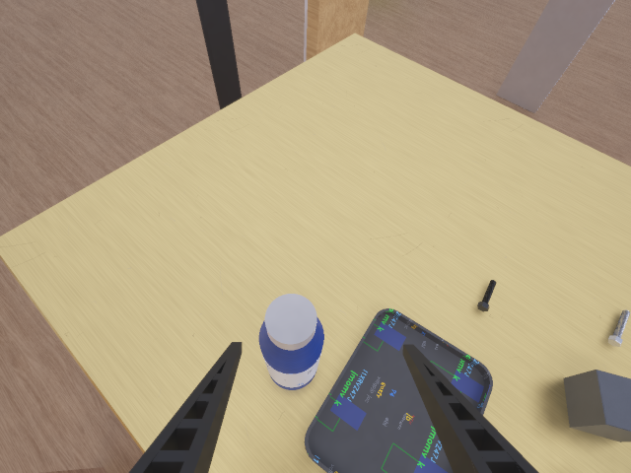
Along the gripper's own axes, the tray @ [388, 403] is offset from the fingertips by 61 mm to the right, 123 mm down and 109 mm forward.
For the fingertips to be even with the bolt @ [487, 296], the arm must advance 176 mm.
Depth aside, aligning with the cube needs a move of 214 mm to the right and 107 mm down.
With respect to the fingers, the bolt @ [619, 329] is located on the right.
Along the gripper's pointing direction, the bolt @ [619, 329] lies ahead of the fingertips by 153 mm.
